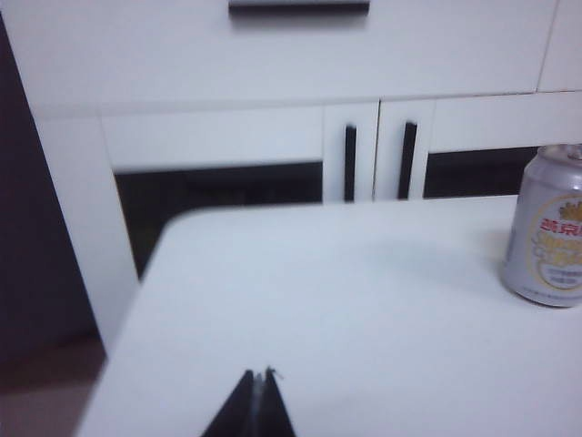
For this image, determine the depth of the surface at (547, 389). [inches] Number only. 10.1
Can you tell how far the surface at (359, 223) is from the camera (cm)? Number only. 46.5
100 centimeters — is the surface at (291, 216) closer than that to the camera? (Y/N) Y
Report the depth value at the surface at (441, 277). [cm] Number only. 36.7
